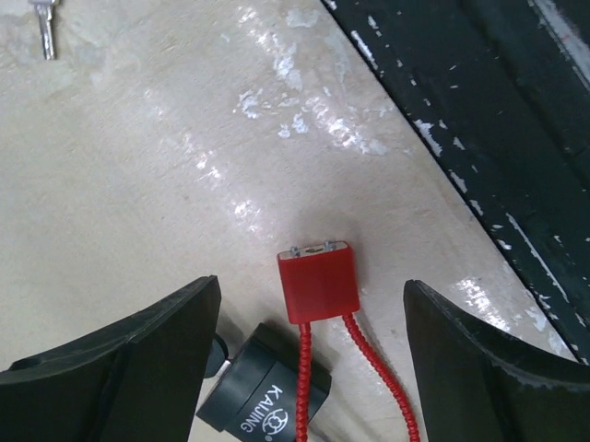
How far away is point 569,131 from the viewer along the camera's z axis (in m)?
0.146

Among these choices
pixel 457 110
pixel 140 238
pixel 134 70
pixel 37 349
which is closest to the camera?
pixel 457 110

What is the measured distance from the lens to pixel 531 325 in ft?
0.562

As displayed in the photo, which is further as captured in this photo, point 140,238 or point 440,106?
point 140,238

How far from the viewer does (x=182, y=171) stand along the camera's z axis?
0.205m

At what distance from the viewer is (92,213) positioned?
22.6 centimetres

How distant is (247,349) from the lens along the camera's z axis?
0.189m

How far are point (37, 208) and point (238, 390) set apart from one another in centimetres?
15.4

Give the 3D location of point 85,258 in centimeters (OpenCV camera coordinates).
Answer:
(-11.8, 2.1, 23.5)

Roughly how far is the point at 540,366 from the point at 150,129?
7.60 inches

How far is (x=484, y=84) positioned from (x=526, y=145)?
0.099ft

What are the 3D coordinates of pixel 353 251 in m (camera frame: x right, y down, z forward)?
(0.028, 0.015, 0.188)

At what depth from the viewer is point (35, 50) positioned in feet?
0.697

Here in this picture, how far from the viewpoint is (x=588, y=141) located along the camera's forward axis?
0.144 meters

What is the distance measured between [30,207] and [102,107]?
78mm

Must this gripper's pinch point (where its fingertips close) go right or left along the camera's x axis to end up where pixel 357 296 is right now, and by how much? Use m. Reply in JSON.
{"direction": "right", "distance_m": 0.023}

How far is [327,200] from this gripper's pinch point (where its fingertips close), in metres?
0.053

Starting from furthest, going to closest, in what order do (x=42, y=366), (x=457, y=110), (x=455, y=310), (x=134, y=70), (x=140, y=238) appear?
(x=140, y=238), (x=134, y=70), (x=457, y=110), (x=455, y=310), (x=42, y=366)

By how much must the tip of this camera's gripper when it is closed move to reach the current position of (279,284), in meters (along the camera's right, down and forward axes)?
(-0.013, 0.007, 0.055)

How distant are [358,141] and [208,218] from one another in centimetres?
8.5

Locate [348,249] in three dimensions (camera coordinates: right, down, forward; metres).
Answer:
(0.024, 0.013, 0.176)

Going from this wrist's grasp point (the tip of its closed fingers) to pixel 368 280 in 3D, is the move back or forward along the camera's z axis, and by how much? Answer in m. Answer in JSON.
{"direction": "forward", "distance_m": 0.041}

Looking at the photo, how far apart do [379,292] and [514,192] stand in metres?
0.076

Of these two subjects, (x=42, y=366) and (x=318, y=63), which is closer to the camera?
(x=42, y=366)

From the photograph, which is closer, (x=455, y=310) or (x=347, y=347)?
(x=455, y=310)

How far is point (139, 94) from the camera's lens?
20.2cm

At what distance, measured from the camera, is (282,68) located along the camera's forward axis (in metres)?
0.178
